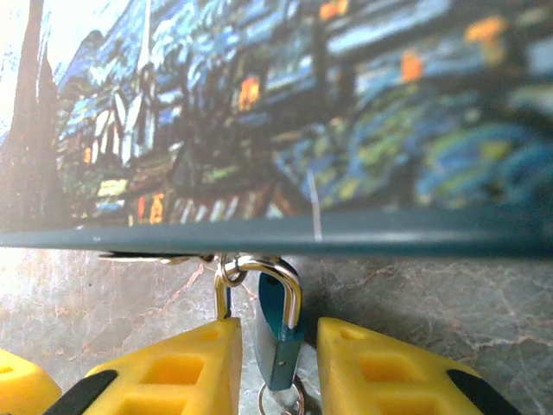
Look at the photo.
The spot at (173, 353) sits 71 millimeters from the camera.
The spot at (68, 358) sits 223 millimeters from the camera.
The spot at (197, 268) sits 150 millimeters from the camera.
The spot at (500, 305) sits 77 millimeters from the camera.
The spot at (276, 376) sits 99 millimeters from the camera.
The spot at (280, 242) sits 41 millimeters from the camera.
